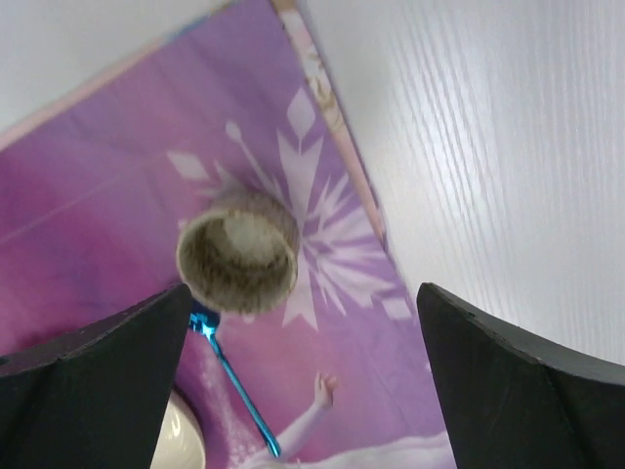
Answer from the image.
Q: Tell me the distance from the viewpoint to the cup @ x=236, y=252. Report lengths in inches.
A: 10.1
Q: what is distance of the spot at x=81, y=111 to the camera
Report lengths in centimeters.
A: 22.1
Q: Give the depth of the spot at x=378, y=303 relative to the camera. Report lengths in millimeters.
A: 269
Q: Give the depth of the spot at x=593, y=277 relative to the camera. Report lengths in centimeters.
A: 25.1
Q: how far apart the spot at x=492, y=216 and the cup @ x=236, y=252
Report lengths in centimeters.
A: 16.5
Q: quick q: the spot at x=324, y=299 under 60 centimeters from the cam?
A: yes
